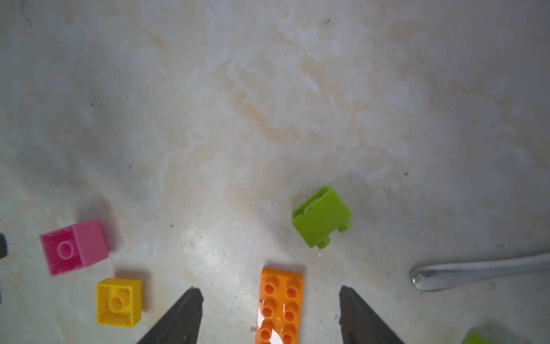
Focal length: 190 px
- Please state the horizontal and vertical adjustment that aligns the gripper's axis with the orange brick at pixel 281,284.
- 0.7 centimeters to the right, 3.8 centimeters down
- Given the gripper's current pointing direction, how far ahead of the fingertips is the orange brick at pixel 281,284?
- about 3.3 centimeters
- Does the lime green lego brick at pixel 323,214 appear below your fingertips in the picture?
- no
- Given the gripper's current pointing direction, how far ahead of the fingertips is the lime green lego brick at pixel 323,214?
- about 3.2 centimeters
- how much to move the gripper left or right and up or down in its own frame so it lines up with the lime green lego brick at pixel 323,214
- 3.0 centimeters to the right, 2.1 centimeters up
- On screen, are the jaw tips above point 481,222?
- no
